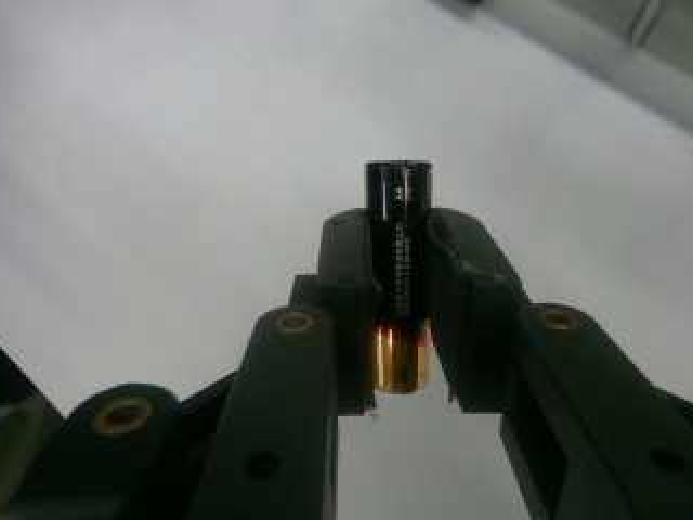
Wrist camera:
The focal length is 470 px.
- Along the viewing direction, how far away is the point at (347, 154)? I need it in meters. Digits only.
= 0.165
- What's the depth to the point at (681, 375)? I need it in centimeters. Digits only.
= 13.2
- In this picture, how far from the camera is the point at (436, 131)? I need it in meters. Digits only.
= 0.156
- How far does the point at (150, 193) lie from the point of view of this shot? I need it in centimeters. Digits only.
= 19.1
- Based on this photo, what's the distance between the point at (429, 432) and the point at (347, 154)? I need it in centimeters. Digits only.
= 9.8
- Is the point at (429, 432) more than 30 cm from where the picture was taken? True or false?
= false
